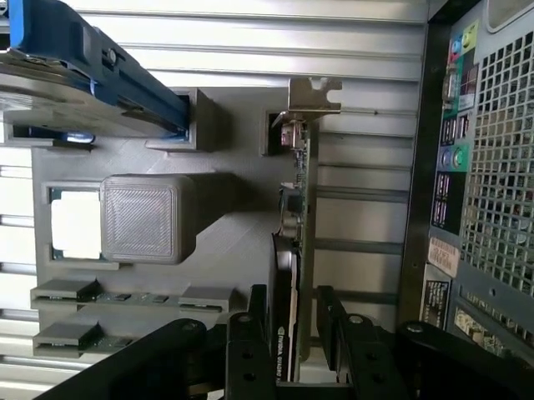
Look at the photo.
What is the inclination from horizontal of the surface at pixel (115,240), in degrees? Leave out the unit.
7
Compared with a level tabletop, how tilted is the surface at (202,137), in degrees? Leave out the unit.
83
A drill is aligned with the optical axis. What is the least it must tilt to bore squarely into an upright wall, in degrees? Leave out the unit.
86
